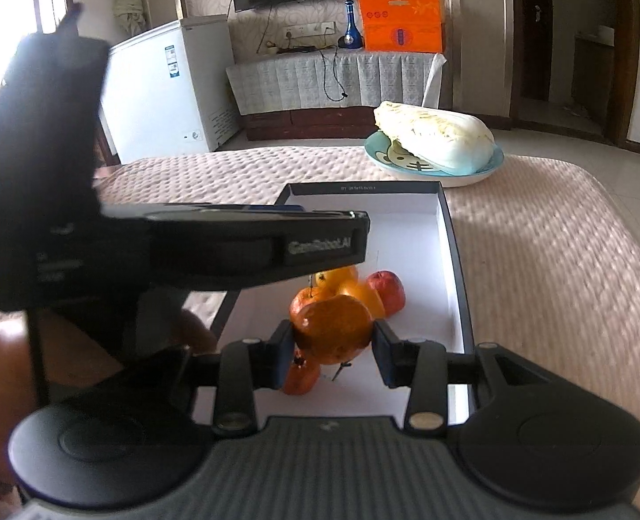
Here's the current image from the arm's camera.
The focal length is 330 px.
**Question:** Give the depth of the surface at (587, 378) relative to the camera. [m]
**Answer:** 0.173 meters

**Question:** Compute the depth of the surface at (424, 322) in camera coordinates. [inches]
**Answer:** 9.7 inches

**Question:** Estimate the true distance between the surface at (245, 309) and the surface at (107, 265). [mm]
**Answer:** 195 millimeters

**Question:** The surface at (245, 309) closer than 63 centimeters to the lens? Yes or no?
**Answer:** yes

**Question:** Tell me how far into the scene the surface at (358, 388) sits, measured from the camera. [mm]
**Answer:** 211 millimeters

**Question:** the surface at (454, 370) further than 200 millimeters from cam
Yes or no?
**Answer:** no

